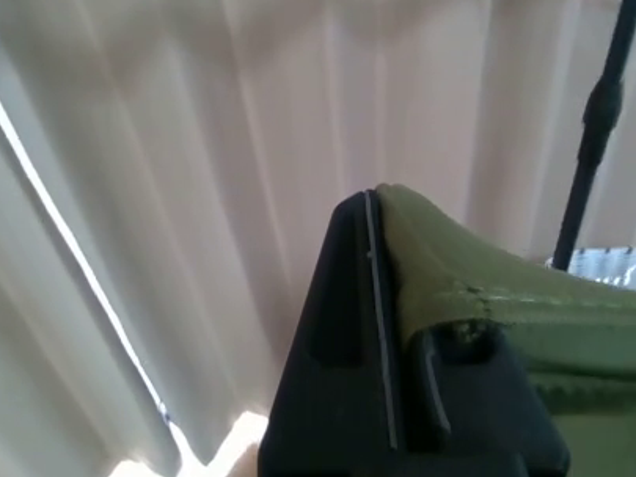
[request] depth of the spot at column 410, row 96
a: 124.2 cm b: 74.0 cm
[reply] b
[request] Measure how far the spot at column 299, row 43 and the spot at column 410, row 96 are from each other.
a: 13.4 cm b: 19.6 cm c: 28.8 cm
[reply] b
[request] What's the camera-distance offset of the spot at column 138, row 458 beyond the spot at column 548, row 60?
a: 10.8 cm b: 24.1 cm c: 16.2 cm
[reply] b
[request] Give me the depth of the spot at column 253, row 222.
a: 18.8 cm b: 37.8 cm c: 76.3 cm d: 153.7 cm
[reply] c
